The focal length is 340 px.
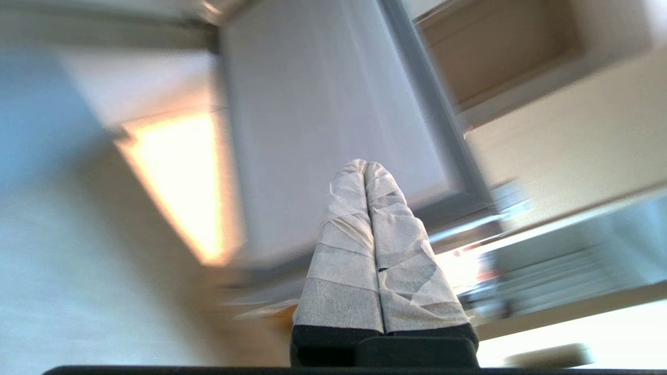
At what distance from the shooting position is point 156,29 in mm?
620

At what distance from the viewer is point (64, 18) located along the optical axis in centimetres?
46.2
